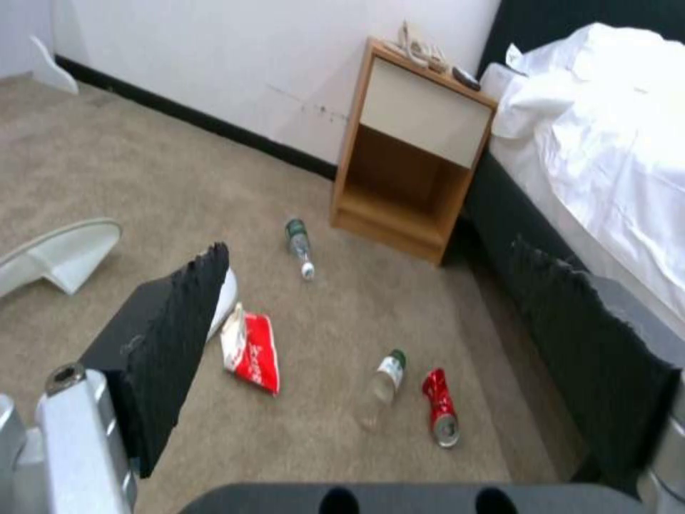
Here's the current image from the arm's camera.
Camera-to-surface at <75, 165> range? 940 millimeters
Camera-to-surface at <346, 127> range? 1355 millimeters
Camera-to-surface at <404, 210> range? 1253 millimeters
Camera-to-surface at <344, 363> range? 763 millimeters
